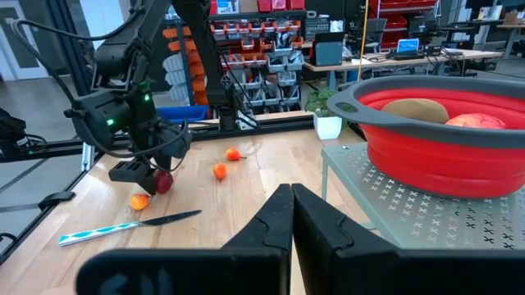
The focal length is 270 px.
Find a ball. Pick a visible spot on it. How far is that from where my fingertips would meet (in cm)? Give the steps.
Where the fingertips would meet: pixel (289, 194), depth: about 10.9 cm
Ball: pixel (164, 182), depth: about 54.4 cm
Ahead = object depth - fingertip depth = 54.4 - 10.9 = 43.5 cm
Right of the fingertips: about -21.4 cm
Down from the fingertips: about 5.0 cm
Total distance = sqrt(ahead^2 + right^2 + down^2) = sqrt(43.5^2 + (-21.4)^2 + 5.0^2) = 48.7 cm
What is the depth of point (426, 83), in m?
0.34
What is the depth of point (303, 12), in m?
2.26
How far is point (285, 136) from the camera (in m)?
0.79
